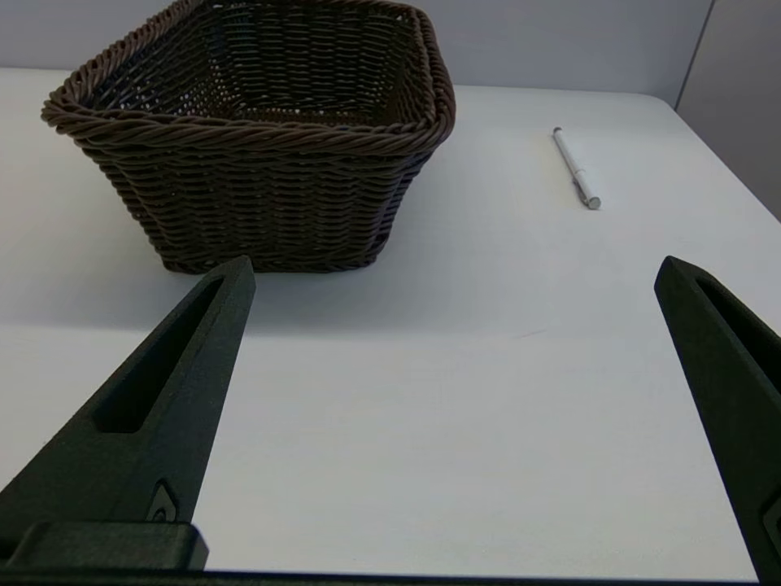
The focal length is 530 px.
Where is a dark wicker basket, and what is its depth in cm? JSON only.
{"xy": [257, 176], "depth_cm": 26.6}
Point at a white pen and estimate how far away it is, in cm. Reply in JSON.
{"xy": [589, 200], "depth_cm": 41.1}
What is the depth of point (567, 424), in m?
0.247
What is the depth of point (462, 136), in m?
0.508
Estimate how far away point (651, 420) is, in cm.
25.0
